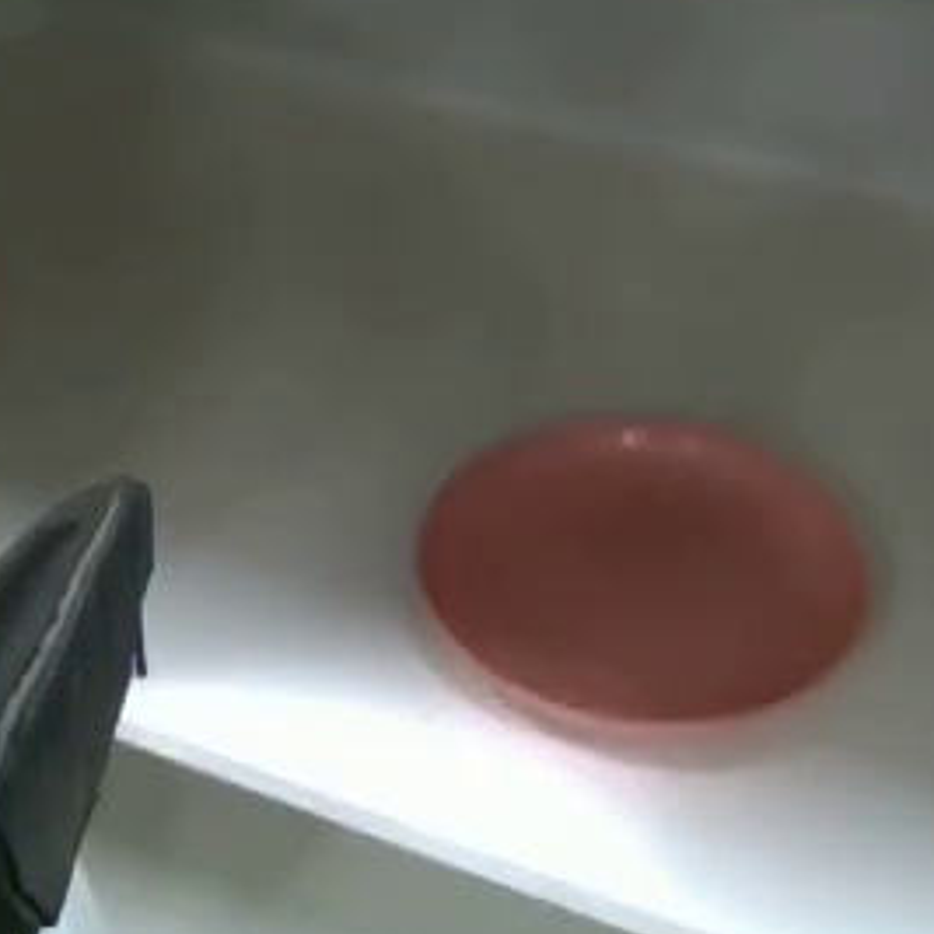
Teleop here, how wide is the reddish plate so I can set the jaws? 172 mm
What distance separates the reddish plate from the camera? 456 mm
